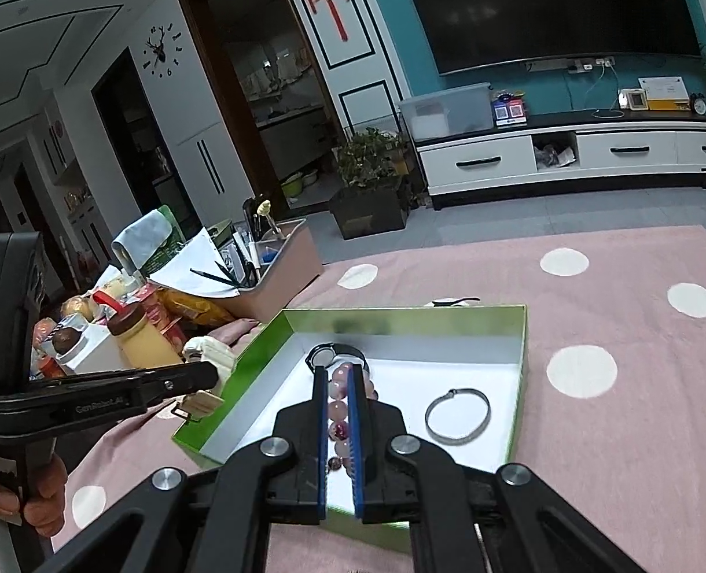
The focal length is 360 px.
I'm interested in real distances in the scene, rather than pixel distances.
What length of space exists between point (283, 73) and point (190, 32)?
177.2cm

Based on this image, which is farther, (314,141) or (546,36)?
(314,141)

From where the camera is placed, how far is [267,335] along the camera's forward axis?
1.295 feet

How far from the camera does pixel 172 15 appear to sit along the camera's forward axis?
192.7 centimetres

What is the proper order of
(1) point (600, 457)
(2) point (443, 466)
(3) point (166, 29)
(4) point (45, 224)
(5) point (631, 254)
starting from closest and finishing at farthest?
(2) point (443, 466)
(1) point (600, 457)
(5) point (631, 254)
(3) point (166, 29)
(4) point (45, 224)

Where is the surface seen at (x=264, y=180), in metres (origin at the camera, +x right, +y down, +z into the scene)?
(-0.713, -0.862, 2.750)

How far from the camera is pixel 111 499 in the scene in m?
0.297

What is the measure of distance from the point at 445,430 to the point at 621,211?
159.2cm

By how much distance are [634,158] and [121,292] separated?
2.093 m

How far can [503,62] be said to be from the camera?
150.9cm

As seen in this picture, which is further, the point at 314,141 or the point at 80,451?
the point at 314,141

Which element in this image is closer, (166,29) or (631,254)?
(631,254)

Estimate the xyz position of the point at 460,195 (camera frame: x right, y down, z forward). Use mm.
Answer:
(583, -493, 1827)

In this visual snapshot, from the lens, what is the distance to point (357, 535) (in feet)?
0.679

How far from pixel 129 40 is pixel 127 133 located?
4.043 feet

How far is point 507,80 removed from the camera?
5.254 feet

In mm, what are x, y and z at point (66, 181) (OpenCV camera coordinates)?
(-3421, -1263, 3104)

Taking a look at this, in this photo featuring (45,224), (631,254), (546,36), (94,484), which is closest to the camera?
(94,484)

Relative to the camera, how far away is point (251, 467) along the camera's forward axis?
0.069 meters

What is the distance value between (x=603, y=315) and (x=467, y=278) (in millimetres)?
200

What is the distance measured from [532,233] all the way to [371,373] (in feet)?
4.269

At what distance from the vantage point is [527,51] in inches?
55.87

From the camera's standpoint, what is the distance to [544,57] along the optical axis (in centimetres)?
139.9
